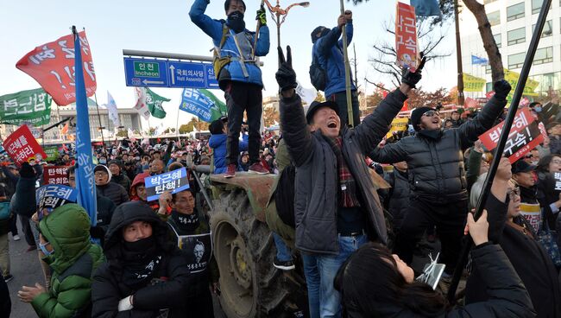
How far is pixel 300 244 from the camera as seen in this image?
2.18 m

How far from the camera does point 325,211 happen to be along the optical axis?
212 centimetres

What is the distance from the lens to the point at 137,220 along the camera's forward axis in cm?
216

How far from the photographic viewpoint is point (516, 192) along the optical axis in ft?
7.28

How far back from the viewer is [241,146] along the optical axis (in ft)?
17.4

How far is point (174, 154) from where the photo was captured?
35.6 ft

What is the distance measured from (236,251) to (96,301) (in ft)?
5.35

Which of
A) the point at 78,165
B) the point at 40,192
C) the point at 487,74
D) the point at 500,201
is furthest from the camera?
the point at 487,74

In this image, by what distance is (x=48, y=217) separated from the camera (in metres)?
2.40

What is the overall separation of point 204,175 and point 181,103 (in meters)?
7.91

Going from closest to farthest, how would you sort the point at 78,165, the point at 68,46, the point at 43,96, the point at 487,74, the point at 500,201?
1. the point at 500,201
2. the point at 78,165
3. the point at 68,46
4. the point at 43,96
5. the point at 487,74

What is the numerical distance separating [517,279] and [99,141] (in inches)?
2275

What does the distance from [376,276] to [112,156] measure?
19573 mm

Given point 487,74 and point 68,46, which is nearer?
point 68,46

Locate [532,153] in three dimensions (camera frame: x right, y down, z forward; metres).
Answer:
(3.77, -0.08, 4.87)

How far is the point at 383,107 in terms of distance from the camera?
2.32 metres

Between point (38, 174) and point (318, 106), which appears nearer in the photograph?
point (318, 106)

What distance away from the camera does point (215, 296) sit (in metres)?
4.54

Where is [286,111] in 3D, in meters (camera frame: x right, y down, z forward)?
(0.04, -0.30, 2.05)

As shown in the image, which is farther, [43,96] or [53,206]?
[43,96]

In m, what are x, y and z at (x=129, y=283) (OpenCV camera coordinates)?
(-0.98, 0.80, 2.10)

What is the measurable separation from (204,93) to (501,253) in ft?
52.8

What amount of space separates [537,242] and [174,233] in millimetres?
2529
